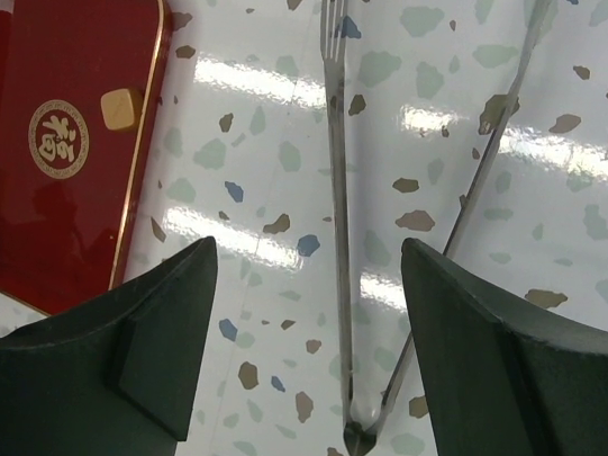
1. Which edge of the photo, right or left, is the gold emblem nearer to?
left
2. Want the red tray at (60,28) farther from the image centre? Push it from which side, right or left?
right
